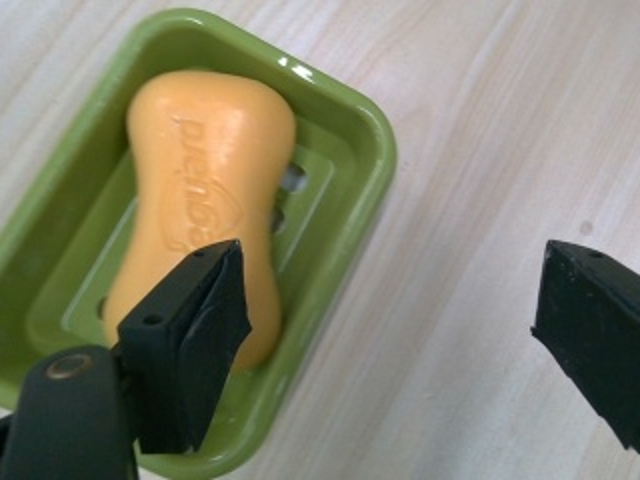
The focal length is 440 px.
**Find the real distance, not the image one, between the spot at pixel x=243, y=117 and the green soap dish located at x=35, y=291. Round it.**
8 cm

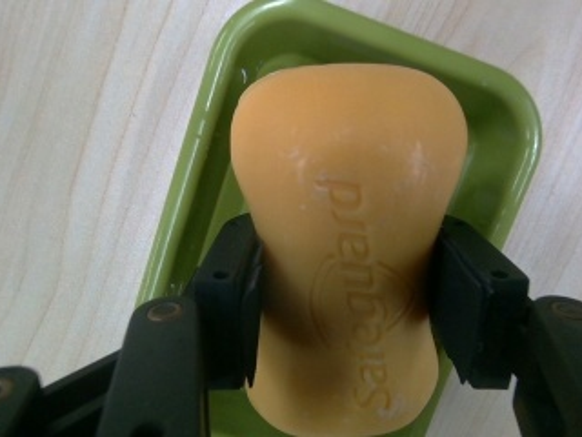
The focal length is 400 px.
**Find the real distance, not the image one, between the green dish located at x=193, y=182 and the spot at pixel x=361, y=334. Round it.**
6 cm

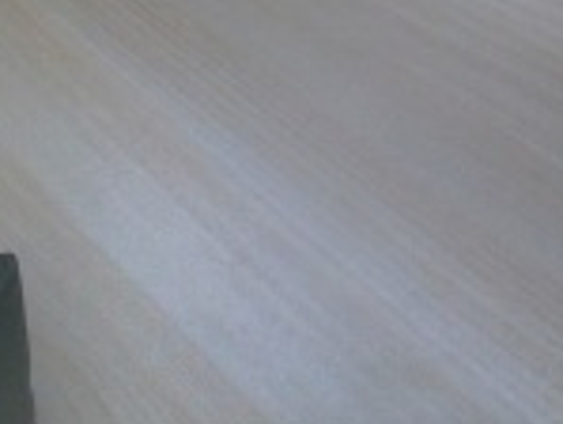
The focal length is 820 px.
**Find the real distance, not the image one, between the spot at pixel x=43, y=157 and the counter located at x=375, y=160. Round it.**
8 cm

